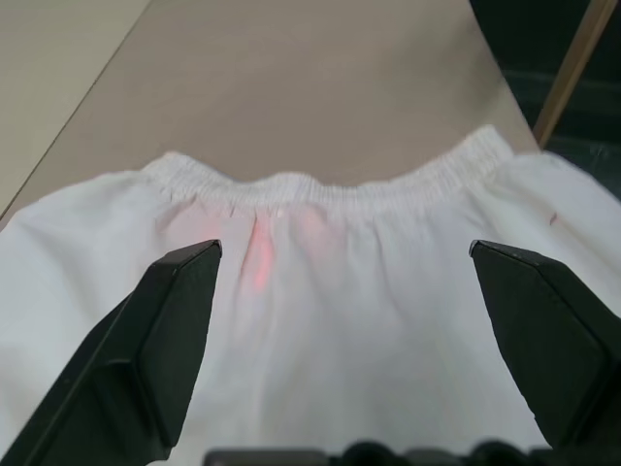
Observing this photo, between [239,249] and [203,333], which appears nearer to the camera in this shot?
[203,333]

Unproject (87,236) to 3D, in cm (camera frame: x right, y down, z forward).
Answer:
(-14.5, 0.2, 24.9)

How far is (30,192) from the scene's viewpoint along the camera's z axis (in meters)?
0.30

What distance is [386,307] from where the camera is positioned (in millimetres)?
207

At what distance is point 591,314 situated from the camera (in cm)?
6.5

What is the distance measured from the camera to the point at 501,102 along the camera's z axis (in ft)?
1.03

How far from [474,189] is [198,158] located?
20.6cm

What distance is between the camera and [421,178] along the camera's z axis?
0.845 feet

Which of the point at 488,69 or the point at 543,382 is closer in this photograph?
the point at 543,382

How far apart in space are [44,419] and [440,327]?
17.9cm

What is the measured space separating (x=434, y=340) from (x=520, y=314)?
0.390 feet

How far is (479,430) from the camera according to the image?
0.17 meters

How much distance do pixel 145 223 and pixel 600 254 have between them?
264 millimetres

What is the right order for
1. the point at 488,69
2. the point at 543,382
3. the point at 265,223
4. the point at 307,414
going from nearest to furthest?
the point at 543,382 → the point at 307,414 → the point at 265,223 → the point at 488,69

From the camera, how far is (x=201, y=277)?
0.09 m

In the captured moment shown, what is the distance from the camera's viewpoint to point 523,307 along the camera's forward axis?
0.266 feet

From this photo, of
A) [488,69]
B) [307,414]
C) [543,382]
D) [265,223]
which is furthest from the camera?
[488,69]

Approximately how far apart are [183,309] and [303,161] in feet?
0.75

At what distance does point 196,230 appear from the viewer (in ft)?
0.81

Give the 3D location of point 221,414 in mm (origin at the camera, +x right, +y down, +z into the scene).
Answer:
(-42, 85, 180)

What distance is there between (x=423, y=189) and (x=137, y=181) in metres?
0.20

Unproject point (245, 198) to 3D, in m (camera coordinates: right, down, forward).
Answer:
(-0.044, -0.023, 0.260)

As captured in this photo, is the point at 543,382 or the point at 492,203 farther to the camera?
the point at 492,203
